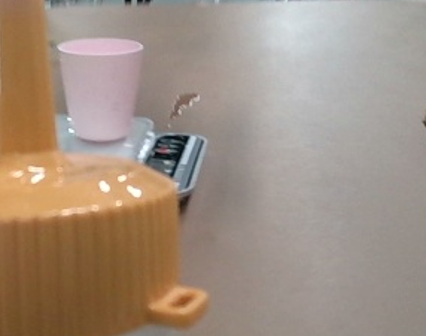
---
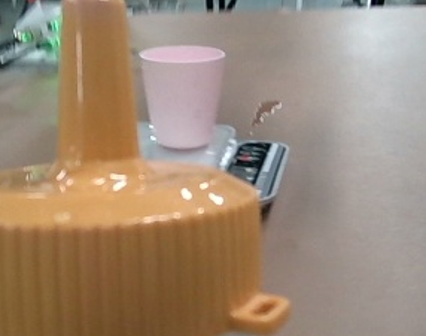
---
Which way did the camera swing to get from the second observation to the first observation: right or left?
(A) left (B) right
B
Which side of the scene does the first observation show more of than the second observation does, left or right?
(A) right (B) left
A
